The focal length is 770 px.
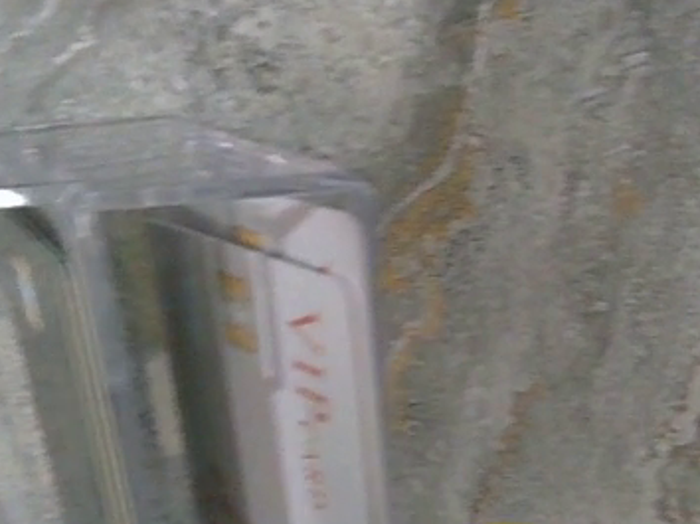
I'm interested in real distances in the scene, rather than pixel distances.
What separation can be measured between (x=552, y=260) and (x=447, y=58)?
49 millimetres

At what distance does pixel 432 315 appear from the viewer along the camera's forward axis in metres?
0.164

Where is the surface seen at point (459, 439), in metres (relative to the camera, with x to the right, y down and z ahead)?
(0.025, 0.040, 0.174)

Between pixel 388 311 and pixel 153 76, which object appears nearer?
pixel 153 76

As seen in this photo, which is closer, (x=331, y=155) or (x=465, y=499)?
(x=331, y=155)

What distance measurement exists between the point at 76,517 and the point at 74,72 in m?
0.091

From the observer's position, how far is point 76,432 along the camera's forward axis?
0.160m

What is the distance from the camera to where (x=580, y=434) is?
0.585ft

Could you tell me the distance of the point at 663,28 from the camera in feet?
0.501

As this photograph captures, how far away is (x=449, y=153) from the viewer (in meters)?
0.154

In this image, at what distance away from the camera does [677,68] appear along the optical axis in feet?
0.510

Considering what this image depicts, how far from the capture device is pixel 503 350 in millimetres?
169

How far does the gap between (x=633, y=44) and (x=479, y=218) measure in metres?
0.047

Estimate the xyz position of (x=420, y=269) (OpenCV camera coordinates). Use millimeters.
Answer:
(15, 2, 160)

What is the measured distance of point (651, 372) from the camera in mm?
176

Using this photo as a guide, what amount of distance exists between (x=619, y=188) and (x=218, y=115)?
0.277 ft

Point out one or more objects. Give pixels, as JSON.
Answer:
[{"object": "white card", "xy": [311, 380]}, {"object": "clear box", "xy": [64, 163]}]

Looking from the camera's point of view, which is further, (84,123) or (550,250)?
(550,250)
